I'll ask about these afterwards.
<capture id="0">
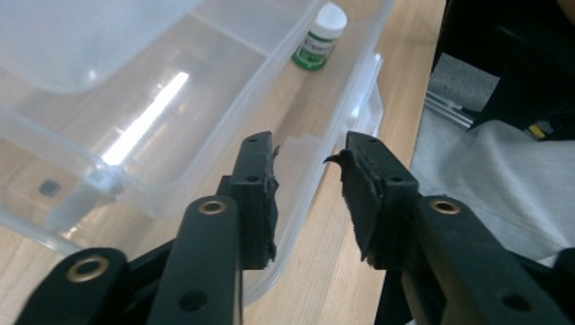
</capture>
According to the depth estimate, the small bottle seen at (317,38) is 30.3 centimeters from the camera.
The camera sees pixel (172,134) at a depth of 25.8 centimeters.
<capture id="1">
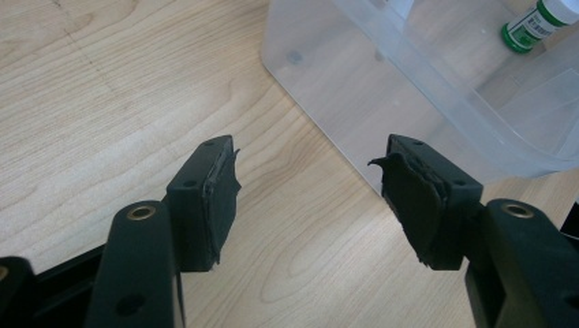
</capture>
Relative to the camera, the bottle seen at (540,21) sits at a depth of 28.8 centimeters.
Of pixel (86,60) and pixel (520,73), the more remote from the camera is pixel (520,73).
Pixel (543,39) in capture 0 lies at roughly 39.6 centimeters from the camera.
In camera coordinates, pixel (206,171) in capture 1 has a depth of 8.3 centimeters.
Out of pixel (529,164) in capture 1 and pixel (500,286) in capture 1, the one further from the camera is pixel (529,164) in capture 1.
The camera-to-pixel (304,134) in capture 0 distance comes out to 29.3 centimeters.
